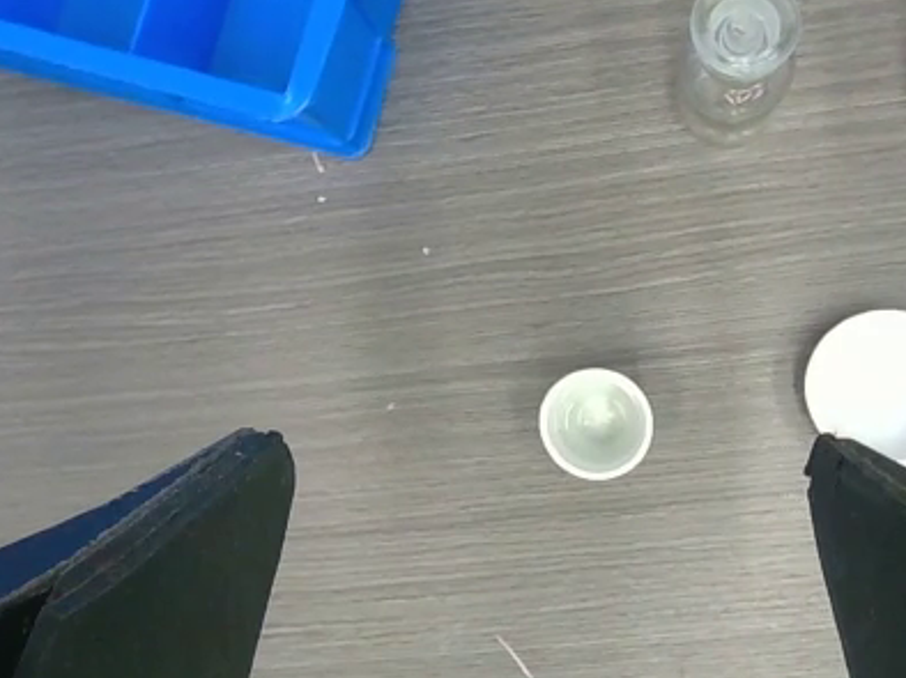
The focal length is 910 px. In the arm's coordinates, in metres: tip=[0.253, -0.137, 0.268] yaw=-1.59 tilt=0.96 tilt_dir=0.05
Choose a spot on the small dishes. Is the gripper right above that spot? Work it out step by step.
Small dishes: at (594, 424)
Going straight down, the gripper lands at: (607, 428)
Error right in the image ≈ -0.006 m
Error up in the image ≈ 0.002 m
Image right, in the arm's axes = (cos(yaw), sin(yaw)) = (cos(-1.59), sin(-1.59)) = (-0.019, -1.000)
Image up, in the arm's axes = (-sin(yaw), cos(yaw)) = (1.000, -0.019)
Move = error right × image right + error up × image up = -0.006 × (-0.019, -1.000) + 0.002 × (1.000, -0.019) = (0.002, 0.006) m
New position = tip + move = (0.253, -0.137) + (0.002, 0.006) = (0.255, -0.131) m
Distance to move = √(0.002² + 0.006²) = 0.006 m
Lined up (within 0.02 m)? 0.006 < 0.02, so yes
